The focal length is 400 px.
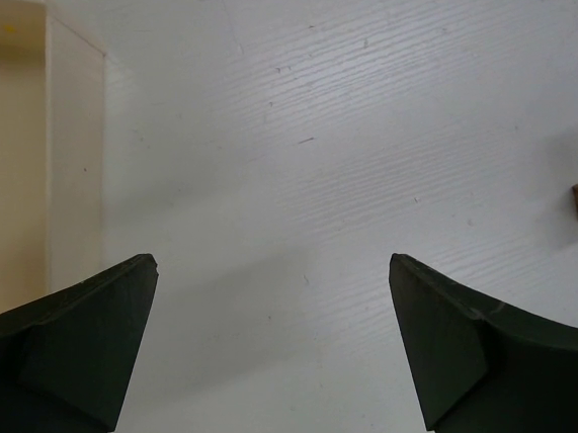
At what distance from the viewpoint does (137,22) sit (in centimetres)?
21.6

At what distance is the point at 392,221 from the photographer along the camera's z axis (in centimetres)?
25.6

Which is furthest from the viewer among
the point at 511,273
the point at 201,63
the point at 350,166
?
the point at 511,273

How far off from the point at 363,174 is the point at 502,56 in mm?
115

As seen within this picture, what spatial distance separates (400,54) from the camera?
0.239 meters

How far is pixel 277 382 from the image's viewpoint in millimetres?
262

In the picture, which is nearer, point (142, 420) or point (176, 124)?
point (176, 124)

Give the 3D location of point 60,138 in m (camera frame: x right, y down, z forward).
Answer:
(-0.097, -0.033, 0.166)

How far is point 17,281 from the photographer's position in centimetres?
22.8

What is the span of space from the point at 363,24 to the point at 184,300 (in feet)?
0.651

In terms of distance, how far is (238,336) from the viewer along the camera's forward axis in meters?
0.253

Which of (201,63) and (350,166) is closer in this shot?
(201,63)

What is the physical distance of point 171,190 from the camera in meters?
0.233

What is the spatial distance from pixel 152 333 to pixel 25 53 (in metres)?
0.174

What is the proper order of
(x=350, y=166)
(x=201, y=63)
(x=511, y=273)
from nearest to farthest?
1. (x=201, y=63)
2. (x=350, y=166)
3. (x=511, y=273)

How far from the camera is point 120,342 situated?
0.393 feet

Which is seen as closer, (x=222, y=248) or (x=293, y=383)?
(x=222, y=248)

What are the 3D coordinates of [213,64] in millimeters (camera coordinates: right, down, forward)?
(-43, -87, 225)

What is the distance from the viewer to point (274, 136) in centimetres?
23.6

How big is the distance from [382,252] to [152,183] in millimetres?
149

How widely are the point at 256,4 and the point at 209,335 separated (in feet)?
0.656

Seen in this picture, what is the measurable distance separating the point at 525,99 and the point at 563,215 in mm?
86

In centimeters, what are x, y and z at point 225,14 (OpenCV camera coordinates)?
(-3.6, -11.3, 22.2)
